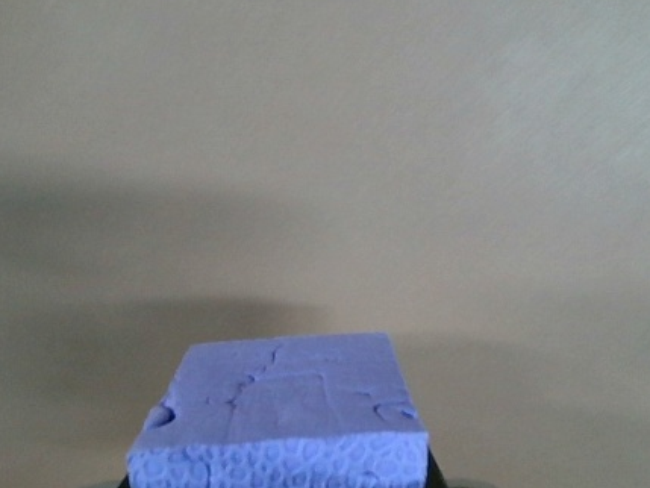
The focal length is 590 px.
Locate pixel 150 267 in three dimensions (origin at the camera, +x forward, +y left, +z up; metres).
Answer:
(0.243, 0.072, -0.010)

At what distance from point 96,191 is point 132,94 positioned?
0.042m

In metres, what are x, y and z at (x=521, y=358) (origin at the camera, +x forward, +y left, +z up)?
(0.242, -0.081, -0.047)

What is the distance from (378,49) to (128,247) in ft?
0.422

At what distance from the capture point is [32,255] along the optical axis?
0.246 m

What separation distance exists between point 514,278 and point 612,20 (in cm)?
10.6

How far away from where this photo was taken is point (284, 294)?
241 mm

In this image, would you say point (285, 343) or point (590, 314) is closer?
point (285, 343)

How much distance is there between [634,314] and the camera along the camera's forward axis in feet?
0.775

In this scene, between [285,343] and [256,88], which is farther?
[256,88]

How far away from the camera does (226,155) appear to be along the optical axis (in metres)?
0.233

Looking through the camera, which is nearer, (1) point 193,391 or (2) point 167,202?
(1) point 193,391

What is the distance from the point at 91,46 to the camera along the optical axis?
23.0cm

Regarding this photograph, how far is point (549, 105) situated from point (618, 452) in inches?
5.82

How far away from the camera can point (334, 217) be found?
23.5cm

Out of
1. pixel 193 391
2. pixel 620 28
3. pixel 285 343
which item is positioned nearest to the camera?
pixel 193 391

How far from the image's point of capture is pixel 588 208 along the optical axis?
0.756ft

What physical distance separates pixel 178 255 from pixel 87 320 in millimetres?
49

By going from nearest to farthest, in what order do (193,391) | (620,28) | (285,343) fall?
(193,391), (285,343), (620,28)

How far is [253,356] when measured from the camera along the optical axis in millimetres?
151

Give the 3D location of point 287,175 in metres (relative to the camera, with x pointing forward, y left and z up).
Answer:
(0.233, 0.015, 0.027)

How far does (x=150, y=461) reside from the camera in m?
0.110

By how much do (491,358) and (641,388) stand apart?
63mm
